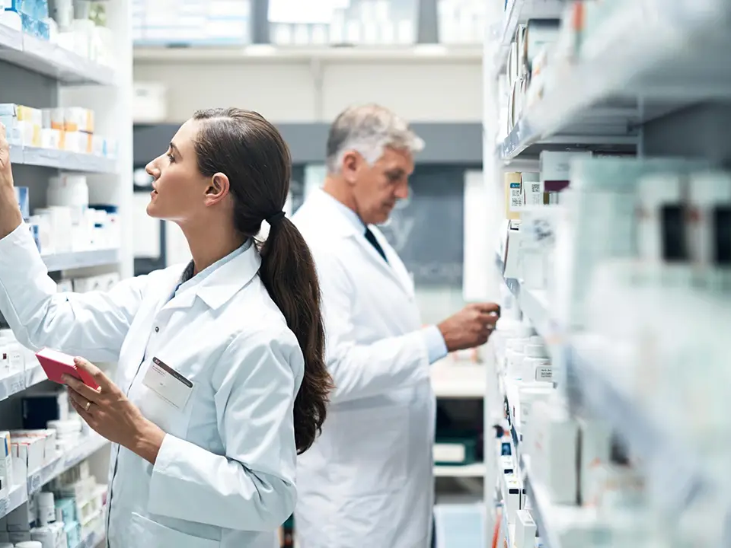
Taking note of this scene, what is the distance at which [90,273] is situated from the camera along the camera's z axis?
11.2 feet

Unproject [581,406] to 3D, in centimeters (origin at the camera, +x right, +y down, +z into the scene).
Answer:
(33, 21, 141)

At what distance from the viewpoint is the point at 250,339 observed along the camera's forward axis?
2001mm

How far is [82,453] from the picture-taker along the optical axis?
9.67ft

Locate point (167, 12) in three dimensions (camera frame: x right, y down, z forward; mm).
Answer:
(-1022, -1354, 4580)

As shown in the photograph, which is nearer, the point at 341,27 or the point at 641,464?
the point at 641,464

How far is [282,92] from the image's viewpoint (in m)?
5.27

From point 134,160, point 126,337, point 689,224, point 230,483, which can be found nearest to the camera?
point 689,224

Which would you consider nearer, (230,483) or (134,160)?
(230,483)

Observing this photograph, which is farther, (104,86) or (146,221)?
(146,221)

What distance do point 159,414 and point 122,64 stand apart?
69.1 inches

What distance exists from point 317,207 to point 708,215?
2.51 metres

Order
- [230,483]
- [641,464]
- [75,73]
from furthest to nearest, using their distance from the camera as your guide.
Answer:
[75,73] → [230,483] → [641,464]

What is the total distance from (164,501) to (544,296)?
1.00 m

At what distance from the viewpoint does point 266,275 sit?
227cm

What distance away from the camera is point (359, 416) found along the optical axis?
10.1ft

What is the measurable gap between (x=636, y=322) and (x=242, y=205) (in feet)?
4.83

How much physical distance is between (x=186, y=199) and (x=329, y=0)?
273 cm

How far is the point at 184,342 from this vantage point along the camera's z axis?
2093 mm

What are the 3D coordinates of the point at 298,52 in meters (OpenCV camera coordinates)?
(-0.36, -1.19, 4.77)

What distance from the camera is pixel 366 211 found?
10.9ft

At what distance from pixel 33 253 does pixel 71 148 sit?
66 cm

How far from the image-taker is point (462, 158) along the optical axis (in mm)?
4569
